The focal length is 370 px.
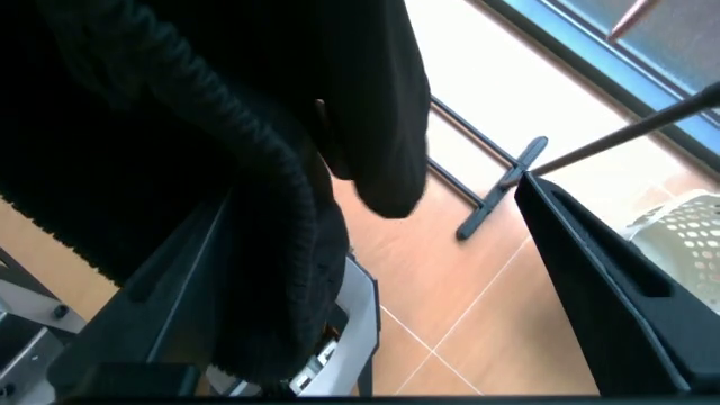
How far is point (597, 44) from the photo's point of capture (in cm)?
107.4

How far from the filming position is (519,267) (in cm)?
109.4

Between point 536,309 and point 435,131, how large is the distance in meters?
0.618

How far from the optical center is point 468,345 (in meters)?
1.088

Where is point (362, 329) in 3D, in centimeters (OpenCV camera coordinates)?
(1.2, 30.3, 88.1)

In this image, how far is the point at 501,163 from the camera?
3.665 ft

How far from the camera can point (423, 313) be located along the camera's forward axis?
1105 millimetres

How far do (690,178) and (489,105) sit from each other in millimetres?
629

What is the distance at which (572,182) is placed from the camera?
1100 millimetres

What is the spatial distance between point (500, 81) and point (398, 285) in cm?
70.9

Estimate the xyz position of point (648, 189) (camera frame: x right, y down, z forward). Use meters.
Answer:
(0.873, -0.043, 1.082)

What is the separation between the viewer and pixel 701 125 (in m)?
1.041

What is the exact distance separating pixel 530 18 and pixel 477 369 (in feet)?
3.529

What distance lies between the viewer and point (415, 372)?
1.092 meters

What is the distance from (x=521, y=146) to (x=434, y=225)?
360mm

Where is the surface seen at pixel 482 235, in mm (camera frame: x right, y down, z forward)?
(377, 97, 1108)

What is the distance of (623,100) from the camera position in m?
1.100

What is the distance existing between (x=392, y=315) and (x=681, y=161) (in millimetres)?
987
